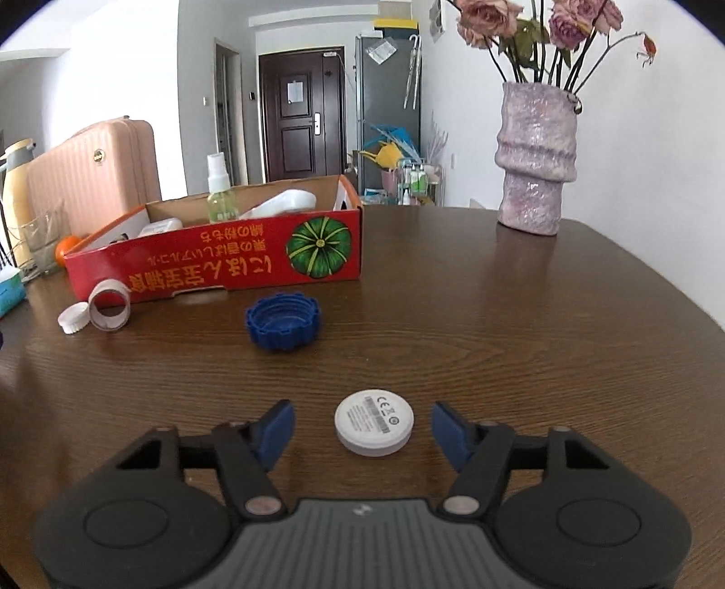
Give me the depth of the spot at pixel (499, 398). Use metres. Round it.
0.19m
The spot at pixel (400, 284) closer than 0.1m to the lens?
no
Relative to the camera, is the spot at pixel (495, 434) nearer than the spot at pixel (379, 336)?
yes
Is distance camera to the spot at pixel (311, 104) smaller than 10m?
yes
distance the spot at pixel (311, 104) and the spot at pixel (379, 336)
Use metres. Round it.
4.86m
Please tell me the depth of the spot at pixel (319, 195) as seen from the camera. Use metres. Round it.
0.49m
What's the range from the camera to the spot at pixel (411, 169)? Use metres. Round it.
1.81m
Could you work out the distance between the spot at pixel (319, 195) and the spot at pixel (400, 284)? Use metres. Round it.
0.25m
